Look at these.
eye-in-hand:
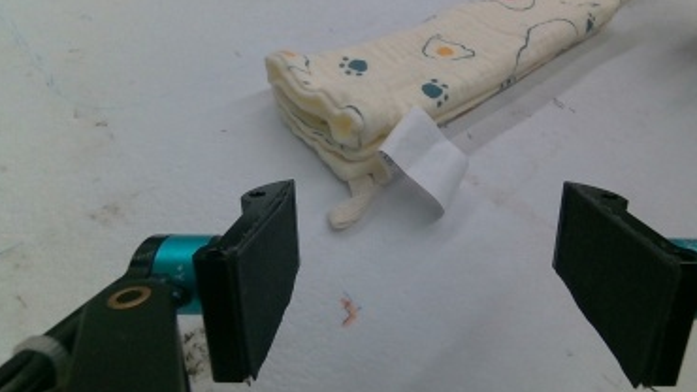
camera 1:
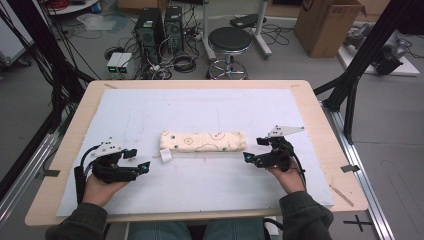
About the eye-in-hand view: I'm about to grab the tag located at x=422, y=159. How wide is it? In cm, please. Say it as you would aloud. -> four centimetres
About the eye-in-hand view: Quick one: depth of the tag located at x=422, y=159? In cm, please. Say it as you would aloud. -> eighteen centimetres
